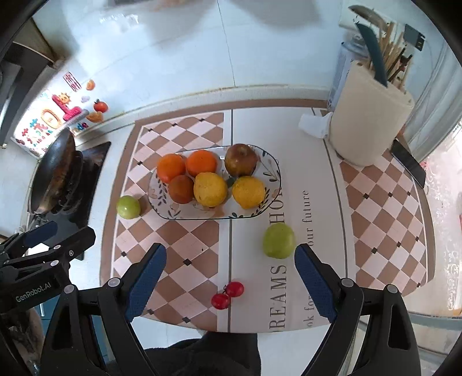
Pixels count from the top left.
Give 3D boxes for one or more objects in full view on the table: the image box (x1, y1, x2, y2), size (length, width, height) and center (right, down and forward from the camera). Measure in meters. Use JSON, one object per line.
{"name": "green apple", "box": [117, 196, 141, 219], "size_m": [0.050, 0.047, 0.048], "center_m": [-0.224, 0.045, 0.357]}

